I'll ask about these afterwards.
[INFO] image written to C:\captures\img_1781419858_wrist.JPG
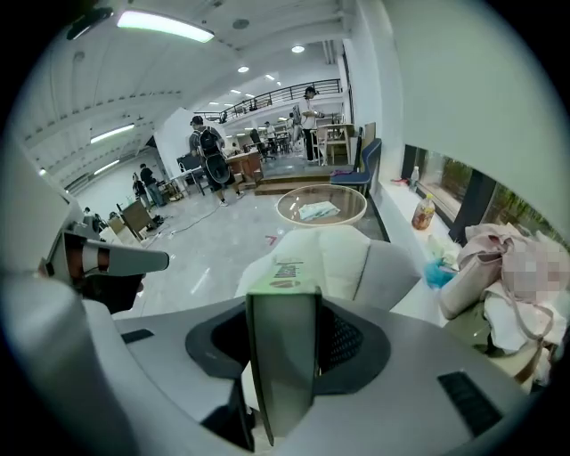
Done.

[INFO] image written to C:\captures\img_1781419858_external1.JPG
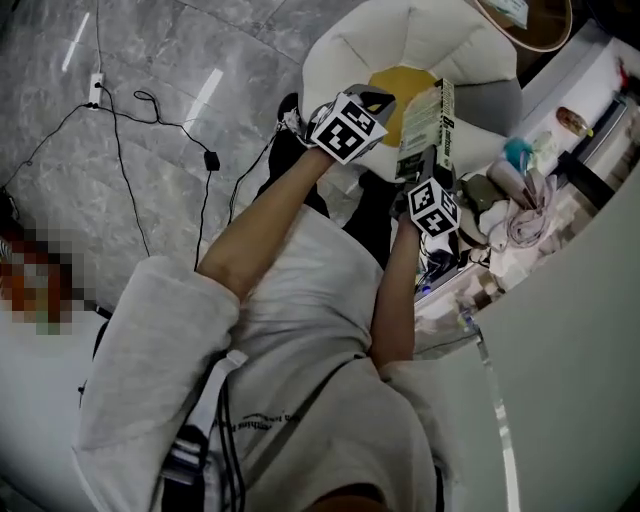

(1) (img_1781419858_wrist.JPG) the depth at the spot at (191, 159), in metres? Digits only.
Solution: 3.32
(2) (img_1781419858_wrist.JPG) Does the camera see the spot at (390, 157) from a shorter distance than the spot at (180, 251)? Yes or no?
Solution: yes
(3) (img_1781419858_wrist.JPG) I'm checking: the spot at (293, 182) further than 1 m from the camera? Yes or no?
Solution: yes
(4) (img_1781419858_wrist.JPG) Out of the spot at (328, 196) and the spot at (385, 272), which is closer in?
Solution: spot at (385, 272)
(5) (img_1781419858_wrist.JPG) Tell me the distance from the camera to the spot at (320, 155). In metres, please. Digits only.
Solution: 2.59
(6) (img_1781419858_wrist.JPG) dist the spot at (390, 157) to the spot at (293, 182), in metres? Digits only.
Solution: 1.63
